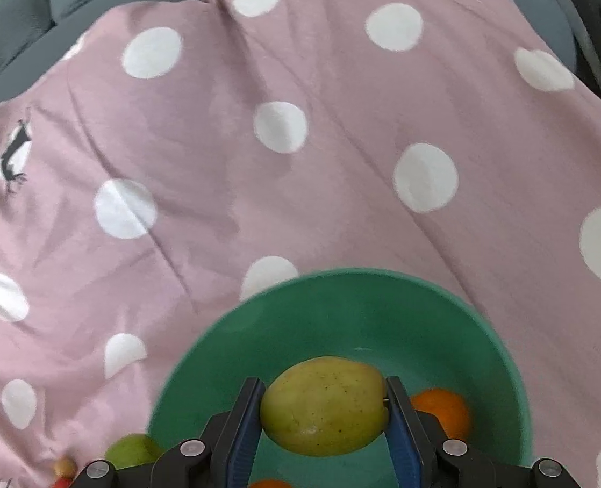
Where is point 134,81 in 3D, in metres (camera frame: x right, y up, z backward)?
(-0.173, 0.176, -0.287)

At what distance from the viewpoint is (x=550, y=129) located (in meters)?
0.227

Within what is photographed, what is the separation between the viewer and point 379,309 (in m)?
0.202

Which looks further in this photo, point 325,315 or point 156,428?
point 325,315

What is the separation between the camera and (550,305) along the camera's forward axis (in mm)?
204

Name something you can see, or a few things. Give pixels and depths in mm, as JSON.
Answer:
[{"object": "yellow-green mango", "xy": [324, 406], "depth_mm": 88}]

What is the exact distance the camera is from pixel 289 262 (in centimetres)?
35.4

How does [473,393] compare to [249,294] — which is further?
[249,294]

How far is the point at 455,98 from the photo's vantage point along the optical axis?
0.281 m

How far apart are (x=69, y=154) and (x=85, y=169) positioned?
2.9cm

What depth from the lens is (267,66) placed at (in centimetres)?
36.1

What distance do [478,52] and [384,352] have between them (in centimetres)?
31.3

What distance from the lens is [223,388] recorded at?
21.0 centimetres

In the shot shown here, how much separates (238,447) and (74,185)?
0.330m

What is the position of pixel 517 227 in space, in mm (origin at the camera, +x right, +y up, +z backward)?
(184, 21, -241)

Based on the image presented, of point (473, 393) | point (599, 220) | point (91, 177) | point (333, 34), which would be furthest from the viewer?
point (333, 34)

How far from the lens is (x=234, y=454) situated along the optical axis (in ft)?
0.233

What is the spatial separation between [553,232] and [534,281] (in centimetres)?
4.7
